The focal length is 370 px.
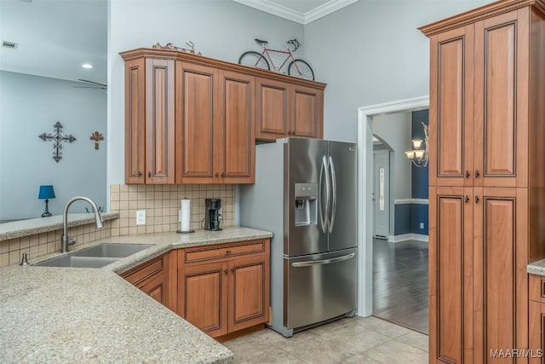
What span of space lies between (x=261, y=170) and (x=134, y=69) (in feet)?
4.57

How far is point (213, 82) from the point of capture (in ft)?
10.7

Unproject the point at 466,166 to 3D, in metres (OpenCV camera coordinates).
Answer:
(1.24, -0.10, 2.36)

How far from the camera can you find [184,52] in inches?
121

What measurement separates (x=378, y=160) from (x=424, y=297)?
4.81 meters

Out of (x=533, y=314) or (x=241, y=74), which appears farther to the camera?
(x=241, y=74)

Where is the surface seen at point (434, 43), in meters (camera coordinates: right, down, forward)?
(1.10, -0.94, 2.51)

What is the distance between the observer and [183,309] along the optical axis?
2859 mm

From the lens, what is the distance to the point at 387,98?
3.55 meters

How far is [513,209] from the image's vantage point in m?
2.14

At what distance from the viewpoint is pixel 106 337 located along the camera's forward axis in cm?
104

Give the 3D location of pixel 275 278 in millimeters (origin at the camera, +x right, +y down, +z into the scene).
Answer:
(27, 868, 3328)

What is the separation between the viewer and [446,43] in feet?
8.02

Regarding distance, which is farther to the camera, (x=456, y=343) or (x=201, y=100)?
(x=201, y=100)

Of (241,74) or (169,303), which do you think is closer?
(169,303)

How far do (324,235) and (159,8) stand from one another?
2599 mm

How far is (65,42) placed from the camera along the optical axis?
4844 mm

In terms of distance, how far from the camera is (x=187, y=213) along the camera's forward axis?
3332mm

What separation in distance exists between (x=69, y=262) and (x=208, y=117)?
1579 millimetres

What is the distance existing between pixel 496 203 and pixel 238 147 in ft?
6.91

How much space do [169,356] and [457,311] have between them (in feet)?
7.00

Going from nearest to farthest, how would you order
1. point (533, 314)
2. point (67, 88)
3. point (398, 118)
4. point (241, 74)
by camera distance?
point (533, 314)
point (241, 74)
point (67, 88)
point (398, 118)

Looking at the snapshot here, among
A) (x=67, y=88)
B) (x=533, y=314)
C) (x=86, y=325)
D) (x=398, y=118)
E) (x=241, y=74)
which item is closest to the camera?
(x=86, y=325)
